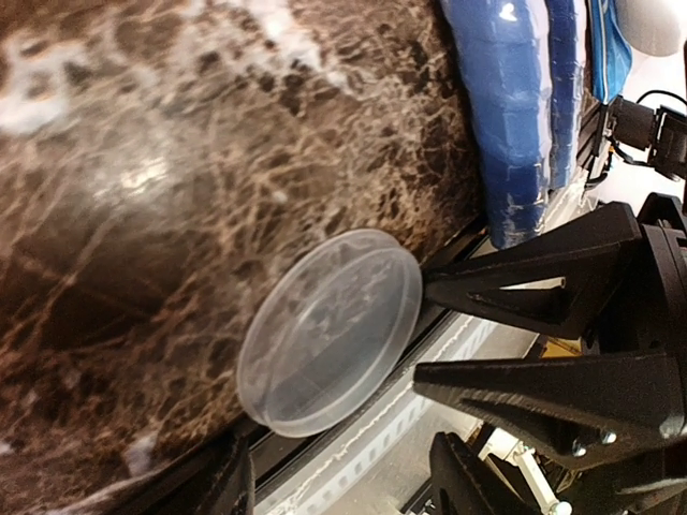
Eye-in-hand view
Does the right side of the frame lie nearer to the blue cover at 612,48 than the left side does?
yes
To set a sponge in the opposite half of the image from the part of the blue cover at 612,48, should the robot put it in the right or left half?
left
